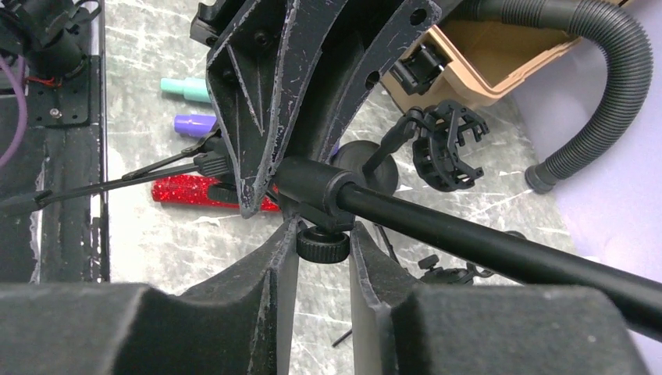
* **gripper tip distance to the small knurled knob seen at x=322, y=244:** 2.2 centimetres.
